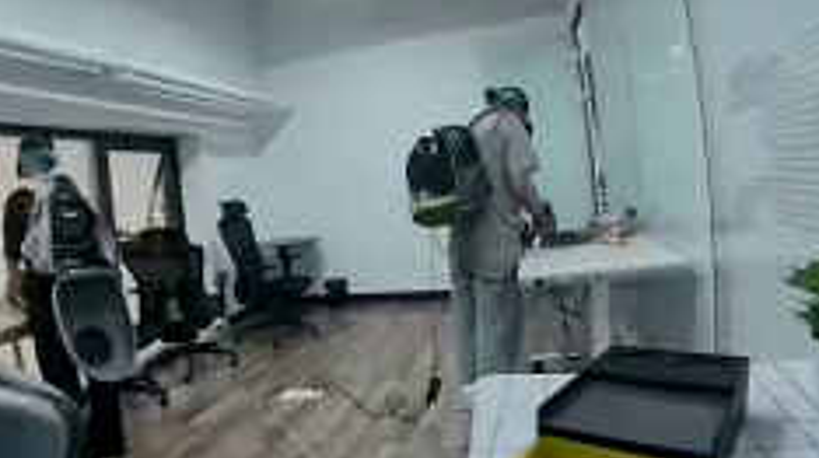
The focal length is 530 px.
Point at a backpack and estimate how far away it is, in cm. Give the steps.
Location: (449, 190)
Edge pixels: (448, 127), (448, 225)
Size in pixels = 225 - 127 = 98 px
Actual size ≈ 41.2 cm
Distance from the camera = focal length × actual size / size in pixels = 530 × 41.2 / 98 = 222.8 cm
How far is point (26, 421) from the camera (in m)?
0.12
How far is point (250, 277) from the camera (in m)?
4.19
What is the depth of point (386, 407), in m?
2.65
